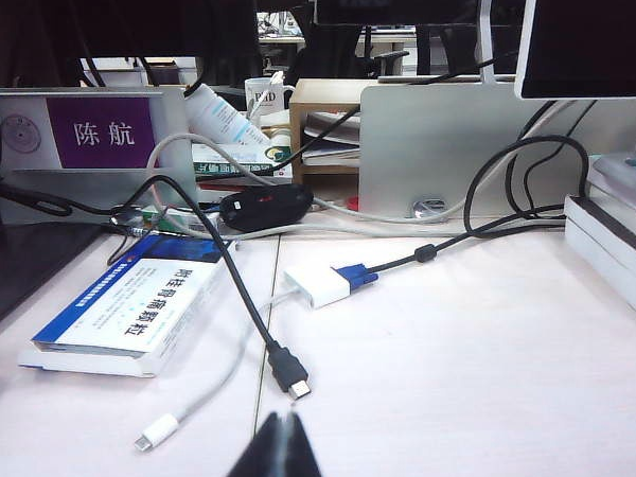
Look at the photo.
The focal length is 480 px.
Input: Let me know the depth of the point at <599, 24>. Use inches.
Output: 13.8
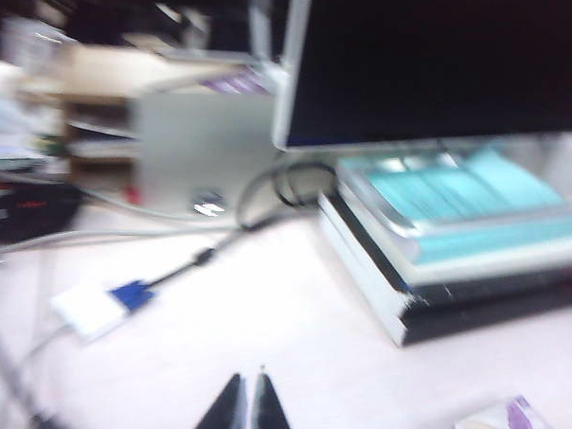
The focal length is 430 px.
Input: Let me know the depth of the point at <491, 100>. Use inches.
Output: 16.5
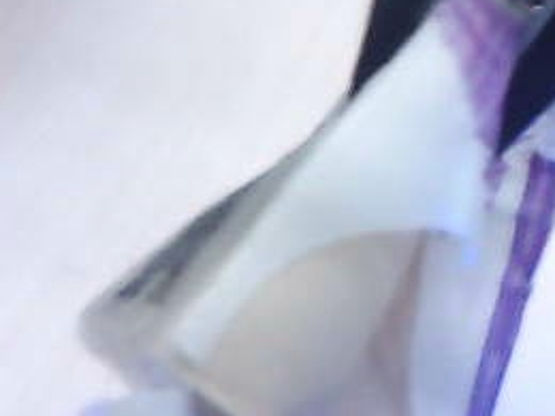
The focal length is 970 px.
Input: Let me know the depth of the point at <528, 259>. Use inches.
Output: 5.0
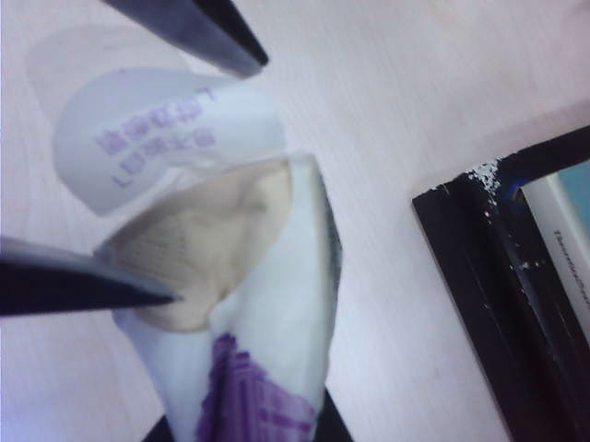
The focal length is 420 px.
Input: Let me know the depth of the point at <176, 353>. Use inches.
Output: 2.9
